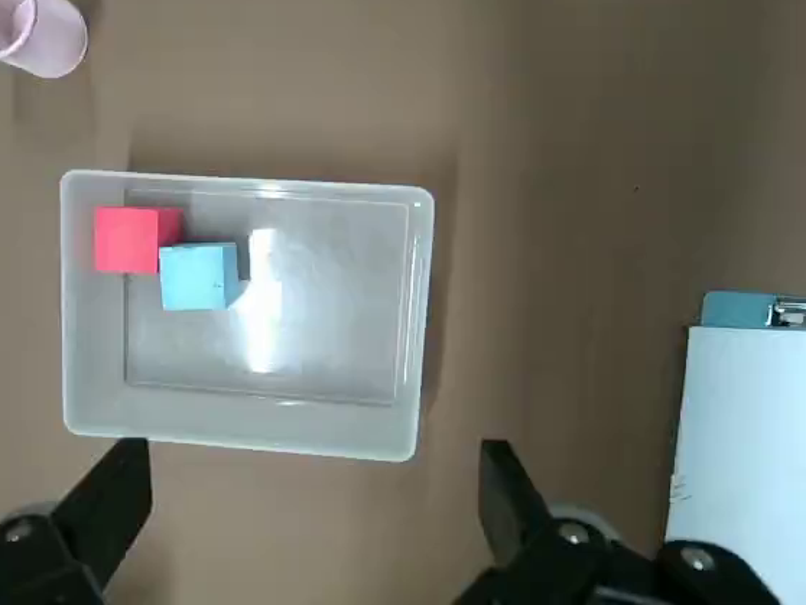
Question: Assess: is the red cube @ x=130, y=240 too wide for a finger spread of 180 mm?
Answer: no

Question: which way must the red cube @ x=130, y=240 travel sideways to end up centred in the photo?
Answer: right

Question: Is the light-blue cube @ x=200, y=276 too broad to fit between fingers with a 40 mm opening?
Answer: yes

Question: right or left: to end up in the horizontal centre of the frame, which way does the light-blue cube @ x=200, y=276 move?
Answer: right

